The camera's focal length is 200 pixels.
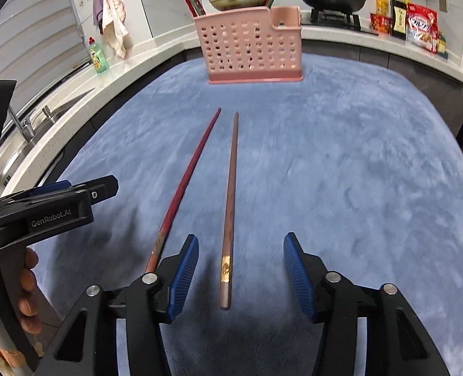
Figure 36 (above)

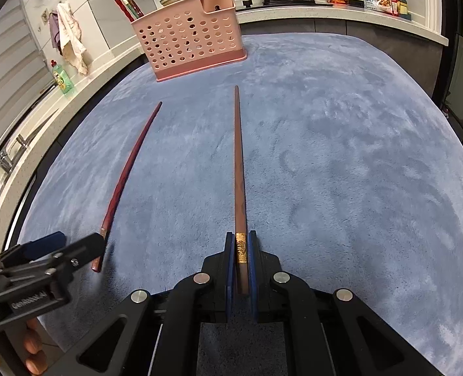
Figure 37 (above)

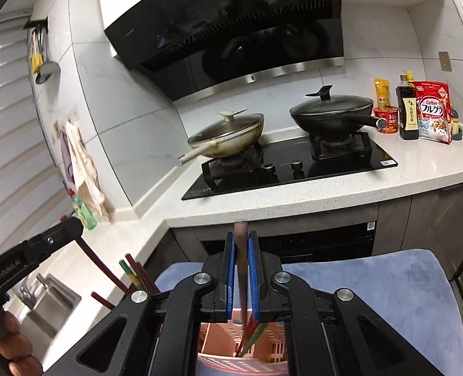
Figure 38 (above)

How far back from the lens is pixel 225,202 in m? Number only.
0.624
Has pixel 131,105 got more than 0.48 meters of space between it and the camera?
yes
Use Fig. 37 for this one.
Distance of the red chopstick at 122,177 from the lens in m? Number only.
0.189
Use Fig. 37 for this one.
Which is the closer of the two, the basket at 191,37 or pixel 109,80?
basket at 191,37
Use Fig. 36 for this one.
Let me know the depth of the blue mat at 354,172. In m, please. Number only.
0.174
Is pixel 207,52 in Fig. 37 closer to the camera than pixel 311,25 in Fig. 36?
yes
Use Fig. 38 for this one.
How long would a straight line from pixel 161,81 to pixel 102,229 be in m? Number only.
0.749
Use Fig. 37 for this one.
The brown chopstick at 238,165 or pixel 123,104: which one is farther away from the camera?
pixel 123,104
